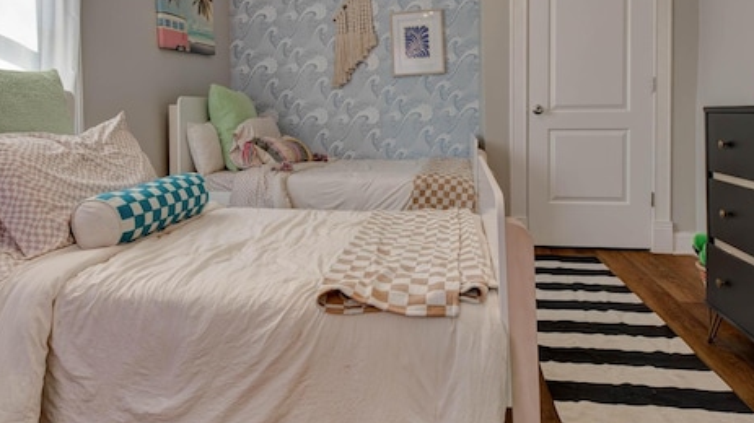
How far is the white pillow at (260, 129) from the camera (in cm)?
416.8
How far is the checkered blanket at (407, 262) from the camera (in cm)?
148.1
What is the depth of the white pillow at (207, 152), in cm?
382.8
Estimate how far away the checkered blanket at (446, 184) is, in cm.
330.5
